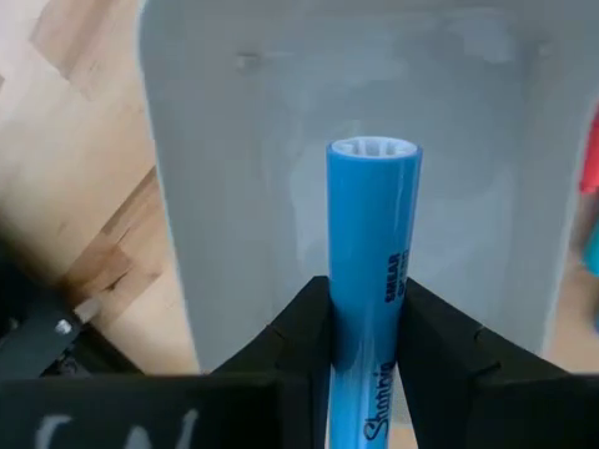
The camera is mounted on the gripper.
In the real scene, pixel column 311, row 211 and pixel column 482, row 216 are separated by 8.6 cm, point to point.
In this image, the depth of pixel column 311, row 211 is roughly 21.5 cm.
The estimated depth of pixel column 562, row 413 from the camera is 3.8 cm.
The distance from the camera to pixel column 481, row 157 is 18.3 cm.
